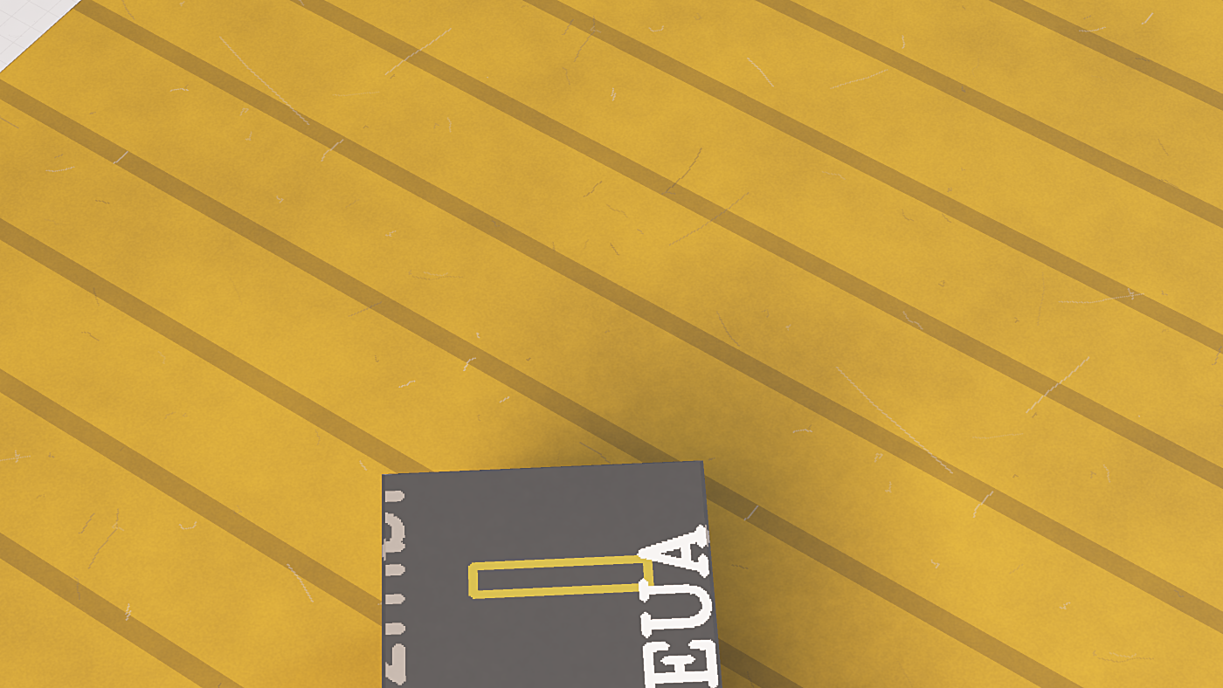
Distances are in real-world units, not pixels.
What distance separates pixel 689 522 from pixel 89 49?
372 mm

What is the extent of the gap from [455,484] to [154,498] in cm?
21.8

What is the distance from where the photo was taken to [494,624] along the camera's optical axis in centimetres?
54.9

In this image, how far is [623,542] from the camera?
1.838 ft

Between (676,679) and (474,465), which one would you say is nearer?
(676,679)

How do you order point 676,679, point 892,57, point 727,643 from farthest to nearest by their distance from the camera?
1. point 892,57
2. point 727,643
3. point 676,679

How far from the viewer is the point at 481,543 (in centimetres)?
56.0

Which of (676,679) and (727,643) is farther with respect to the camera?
(727,643)

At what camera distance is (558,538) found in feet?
1.840

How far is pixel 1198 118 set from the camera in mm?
848

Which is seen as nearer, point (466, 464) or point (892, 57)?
point (466, 464)

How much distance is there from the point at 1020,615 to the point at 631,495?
0.680 feet

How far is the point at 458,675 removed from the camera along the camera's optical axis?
542 mm

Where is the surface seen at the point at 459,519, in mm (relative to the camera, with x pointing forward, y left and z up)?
(564, 30, -35)

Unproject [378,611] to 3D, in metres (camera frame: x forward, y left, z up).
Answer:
(0.744, 0.061, -0.070)

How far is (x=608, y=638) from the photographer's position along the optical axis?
547 mm

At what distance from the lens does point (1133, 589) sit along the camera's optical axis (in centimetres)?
74.7

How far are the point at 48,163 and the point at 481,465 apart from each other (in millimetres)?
171

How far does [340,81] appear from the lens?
2.815 ft

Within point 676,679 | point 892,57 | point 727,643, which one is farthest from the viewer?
point 892,57

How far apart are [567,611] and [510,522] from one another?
2.4cm

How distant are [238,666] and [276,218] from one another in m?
0.151

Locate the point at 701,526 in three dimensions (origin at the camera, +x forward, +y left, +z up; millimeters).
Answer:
(562, -18, -36)
